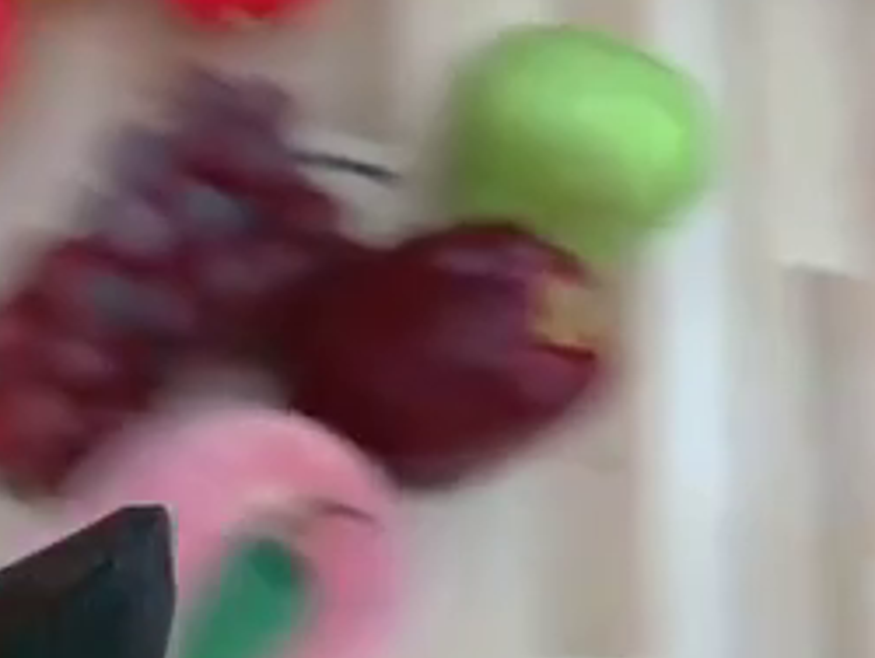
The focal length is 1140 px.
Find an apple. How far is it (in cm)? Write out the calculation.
Pixel: (579, 117)
Endpoints: (449, 98), (703, 185)
Apparent size = sqrt((703 - 449)^2 + (185 - 98)^2) = 268 px
Physical size ≈ 7.7 cm
Distance from the camera = focal length * physical size / apparent size = 1140 * 7.7 / 268 = 32.8 cm
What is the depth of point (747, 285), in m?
0.395
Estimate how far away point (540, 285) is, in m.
0.266
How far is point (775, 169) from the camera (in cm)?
41.4
